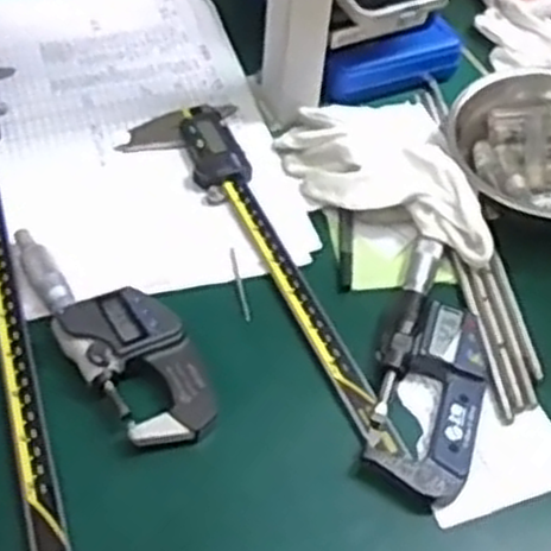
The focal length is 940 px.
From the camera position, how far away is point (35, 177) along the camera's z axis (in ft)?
1.85

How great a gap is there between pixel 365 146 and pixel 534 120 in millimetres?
115

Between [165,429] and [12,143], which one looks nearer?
[165,429]

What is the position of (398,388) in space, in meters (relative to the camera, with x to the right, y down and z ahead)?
(0.064, 0.059, 0.494)

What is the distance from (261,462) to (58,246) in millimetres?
170

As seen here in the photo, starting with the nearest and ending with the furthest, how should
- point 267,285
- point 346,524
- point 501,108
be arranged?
point 346,524 → point 267,285 → point 501,108

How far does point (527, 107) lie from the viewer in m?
0.59

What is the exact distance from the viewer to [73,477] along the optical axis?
1.461 feet

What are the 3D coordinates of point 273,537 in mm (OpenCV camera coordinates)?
(-1, 120, 443)

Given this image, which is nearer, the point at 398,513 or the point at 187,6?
the point at 398,513

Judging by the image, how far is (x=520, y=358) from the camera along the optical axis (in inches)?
20.03

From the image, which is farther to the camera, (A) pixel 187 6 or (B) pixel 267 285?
(A) pixel 187 6

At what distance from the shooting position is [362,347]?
506mm

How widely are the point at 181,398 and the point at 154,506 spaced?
2.08 inches

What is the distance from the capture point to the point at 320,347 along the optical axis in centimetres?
50.6

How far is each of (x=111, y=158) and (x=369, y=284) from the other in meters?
0.18

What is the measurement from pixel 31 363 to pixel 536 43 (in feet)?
1.45

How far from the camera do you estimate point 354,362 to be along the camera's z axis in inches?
19.68

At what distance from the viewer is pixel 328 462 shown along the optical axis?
46.6 cm

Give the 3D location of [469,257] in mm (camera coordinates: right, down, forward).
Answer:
(112, -11, 540)

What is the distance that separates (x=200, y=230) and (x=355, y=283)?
9.7 centimetres

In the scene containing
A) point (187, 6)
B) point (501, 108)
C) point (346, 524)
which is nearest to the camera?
point (346, 524)

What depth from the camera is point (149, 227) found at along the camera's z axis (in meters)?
0.55
